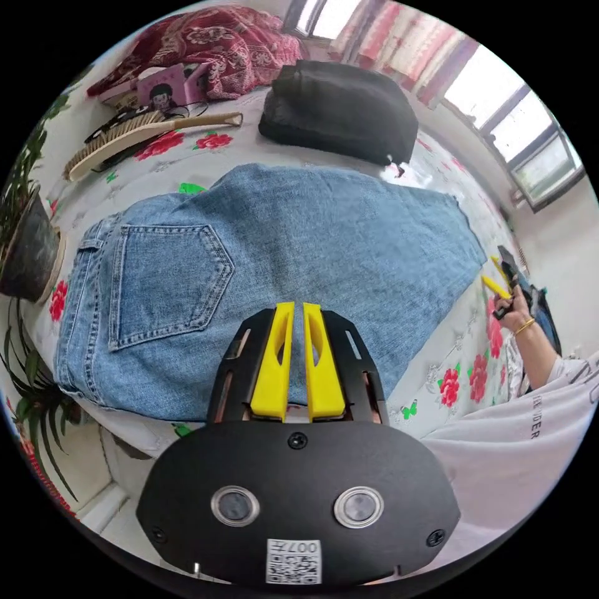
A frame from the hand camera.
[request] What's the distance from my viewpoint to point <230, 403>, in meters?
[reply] 0.061 m
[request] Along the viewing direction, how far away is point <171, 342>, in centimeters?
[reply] 16.4 cm
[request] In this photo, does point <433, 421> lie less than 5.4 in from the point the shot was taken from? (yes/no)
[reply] no
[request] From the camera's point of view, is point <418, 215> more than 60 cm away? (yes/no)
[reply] no
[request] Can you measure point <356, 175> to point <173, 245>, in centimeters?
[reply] 35.3 cm
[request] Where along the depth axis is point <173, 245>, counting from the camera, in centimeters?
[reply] 18.5 cm
